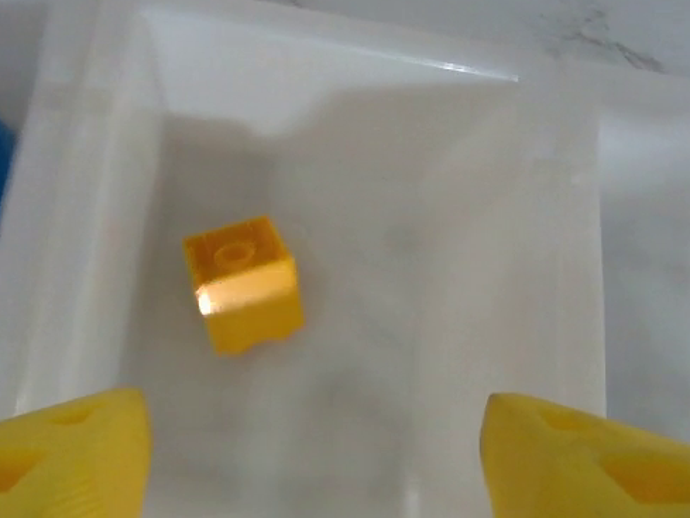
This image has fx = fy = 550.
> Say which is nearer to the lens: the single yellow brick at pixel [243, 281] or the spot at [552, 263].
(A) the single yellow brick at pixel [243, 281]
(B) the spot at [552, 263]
(B)
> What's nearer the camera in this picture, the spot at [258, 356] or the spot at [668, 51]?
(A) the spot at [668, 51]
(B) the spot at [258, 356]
(B)
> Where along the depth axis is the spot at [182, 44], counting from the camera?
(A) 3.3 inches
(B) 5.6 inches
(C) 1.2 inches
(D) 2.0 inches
(B)
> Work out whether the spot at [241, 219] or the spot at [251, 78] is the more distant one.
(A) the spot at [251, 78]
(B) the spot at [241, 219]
(B)
